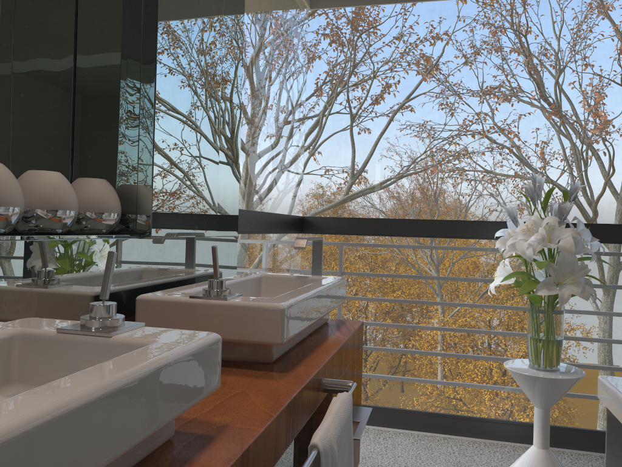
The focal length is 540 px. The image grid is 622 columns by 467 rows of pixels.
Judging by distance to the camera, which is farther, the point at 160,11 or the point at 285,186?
the point at 285,186

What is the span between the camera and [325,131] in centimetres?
533

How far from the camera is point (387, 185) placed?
15106mm

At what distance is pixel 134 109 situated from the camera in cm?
135

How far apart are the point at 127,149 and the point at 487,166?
148 inches

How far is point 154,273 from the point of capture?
139cm

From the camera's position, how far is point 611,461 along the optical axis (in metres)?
1.99

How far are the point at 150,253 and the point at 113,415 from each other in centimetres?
86

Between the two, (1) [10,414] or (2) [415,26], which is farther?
(2) [415,26]

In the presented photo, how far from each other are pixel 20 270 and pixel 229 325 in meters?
0.42

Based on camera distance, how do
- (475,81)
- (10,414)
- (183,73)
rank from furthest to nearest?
1. (475,81)
2. (183,73)
3. (10,414)

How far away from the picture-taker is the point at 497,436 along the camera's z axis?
2.65m

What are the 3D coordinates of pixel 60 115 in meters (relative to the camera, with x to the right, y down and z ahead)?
(-0.63, -0.28, 1.35)

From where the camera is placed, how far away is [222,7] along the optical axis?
1.71 m

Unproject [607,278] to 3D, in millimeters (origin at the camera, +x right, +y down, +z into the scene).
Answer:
(7611, 1302, 13844)

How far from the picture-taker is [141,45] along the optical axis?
1.35m

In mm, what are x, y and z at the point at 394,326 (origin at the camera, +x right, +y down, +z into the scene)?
(1030, 1216, 6640)

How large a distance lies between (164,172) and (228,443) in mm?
813

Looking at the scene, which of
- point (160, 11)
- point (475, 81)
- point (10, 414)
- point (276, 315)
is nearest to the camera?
point (10, 414)

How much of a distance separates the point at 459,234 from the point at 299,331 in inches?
65.5

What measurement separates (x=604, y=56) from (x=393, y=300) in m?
3.88

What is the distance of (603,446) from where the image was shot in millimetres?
2539

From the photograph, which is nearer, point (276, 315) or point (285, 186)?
point (276, 315)
